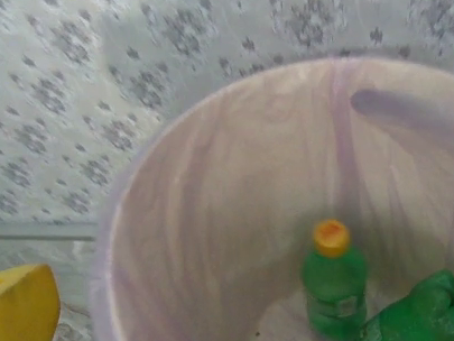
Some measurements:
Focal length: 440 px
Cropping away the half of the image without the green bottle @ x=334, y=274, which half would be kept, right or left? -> right
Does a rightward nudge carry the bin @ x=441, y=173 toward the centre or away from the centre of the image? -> away from the centre
